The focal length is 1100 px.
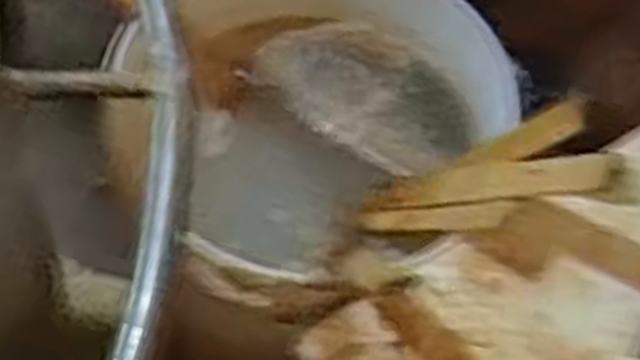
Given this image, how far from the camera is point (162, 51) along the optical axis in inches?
22.31

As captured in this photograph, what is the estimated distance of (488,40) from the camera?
2.687 feet

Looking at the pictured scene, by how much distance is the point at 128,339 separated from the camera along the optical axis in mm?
491

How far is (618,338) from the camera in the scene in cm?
69.2

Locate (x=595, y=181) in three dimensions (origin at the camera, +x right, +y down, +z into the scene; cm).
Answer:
(16.4, 0.1, 64.6)

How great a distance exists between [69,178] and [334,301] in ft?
0.706

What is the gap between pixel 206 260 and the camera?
0.681 metres

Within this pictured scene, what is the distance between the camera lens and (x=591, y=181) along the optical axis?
0.647m

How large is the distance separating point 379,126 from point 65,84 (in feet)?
1.127

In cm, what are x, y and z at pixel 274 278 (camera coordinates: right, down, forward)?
(-2.8, 6.1, 68.6)

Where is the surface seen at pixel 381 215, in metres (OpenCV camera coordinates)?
(0.045, 0.025, 0.791)

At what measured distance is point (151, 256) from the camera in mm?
509

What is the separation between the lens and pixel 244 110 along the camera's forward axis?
0.850 metres

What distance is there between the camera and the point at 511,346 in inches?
26.62
